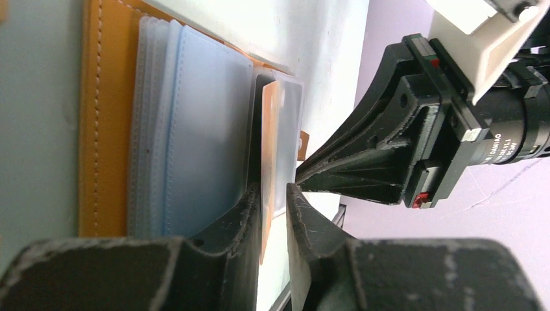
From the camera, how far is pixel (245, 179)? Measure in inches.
5.7
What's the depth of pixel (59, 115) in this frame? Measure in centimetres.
7.1
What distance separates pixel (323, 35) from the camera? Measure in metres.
0.265
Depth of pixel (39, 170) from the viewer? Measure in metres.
0.069
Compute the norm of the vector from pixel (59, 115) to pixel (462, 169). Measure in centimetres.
18.5
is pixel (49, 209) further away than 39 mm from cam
yes
